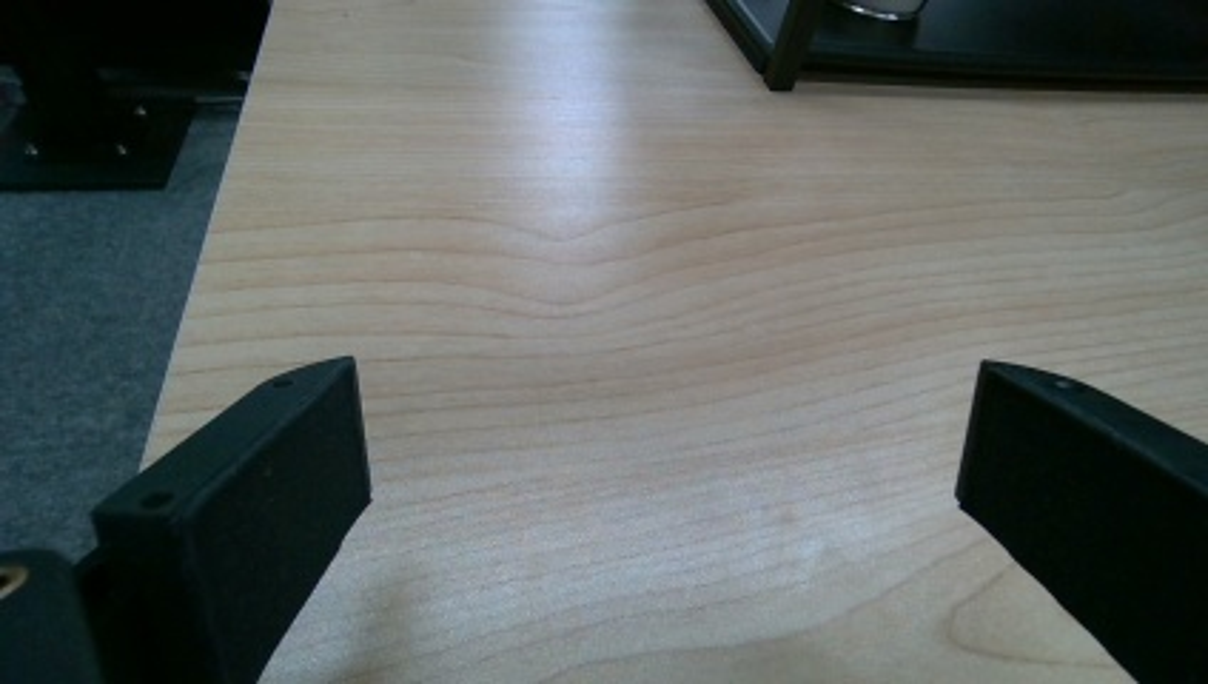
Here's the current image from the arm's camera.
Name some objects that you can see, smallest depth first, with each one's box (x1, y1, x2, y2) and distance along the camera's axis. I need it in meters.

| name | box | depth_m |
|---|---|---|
| black metal frame | [0, 359, 370, 684] | 0.067 |
| black metal frame | [707, 0, 1208, 91] | 0.286 |
| black metal frame | [0, 0, 268, 191] | 1.160 |

